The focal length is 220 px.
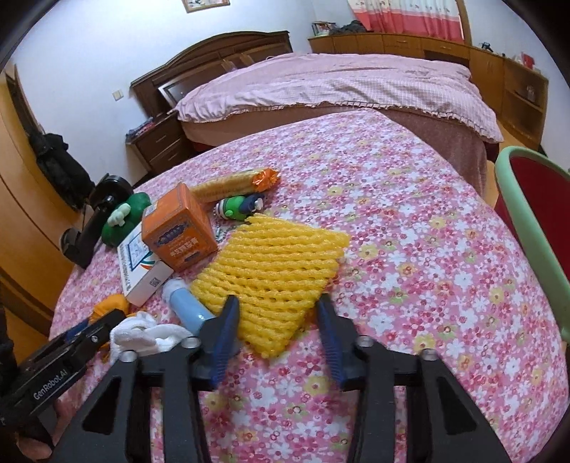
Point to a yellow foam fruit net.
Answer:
[271,274]

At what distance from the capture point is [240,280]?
128 mm

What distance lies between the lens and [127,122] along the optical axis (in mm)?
1355

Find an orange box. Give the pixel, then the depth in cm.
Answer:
(178, 227), 14.5 cm

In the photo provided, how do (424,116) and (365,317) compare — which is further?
(424,116)

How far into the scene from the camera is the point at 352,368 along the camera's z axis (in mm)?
67

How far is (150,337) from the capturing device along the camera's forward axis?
0.096m

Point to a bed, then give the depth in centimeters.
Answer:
(338, 85), 66.3 centimeters

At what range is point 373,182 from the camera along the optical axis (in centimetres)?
17.3

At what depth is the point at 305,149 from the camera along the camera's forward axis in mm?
241

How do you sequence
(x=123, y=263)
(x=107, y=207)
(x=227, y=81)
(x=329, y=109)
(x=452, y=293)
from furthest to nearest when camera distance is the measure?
1. (x=227, y=81)
2. (x=329, y=109)
3. (x=107, y=207)
4. (x=123, y=263)
5. (x=452, y=293)

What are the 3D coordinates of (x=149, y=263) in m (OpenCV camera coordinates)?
(-0.107, 0.016, 0.157)

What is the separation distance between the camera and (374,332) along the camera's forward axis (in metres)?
0.104

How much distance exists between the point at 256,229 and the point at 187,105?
5.660 feet

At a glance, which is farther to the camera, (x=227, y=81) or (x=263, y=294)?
(x=227, y=81)

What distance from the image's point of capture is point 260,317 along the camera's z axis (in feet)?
0.365

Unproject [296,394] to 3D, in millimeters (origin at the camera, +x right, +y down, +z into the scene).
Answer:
(9, 78, 94)

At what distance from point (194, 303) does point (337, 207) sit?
0.124 metres

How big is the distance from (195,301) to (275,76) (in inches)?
64.37

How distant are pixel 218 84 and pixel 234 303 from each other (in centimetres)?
189.0

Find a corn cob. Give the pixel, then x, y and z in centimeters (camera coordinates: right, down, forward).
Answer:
(228, 185), at (-4.6, -5.2, 18.7)

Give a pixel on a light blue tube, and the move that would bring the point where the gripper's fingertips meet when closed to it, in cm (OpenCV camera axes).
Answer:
(187, 303), offset (-5.7, 0.0, -0.7)

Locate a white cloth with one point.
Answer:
[143, 333]
